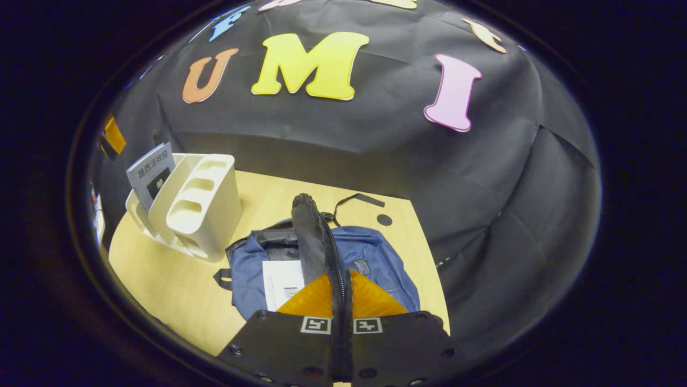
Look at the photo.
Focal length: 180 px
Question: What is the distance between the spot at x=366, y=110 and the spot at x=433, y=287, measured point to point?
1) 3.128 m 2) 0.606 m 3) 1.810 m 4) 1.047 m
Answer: 2

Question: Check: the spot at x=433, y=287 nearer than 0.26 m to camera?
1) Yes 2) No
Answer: 2

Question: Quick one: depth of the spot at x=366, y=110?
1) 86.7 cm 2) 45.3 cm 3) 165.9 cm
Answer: 2

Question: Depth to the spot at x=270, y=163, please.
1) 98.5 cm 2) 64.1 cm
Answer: 2

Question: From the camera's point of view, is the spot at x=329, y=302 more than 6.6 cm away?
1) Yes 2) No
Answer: 1

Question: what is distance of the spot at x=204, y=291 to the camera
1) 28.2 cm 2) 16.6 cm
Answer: 1

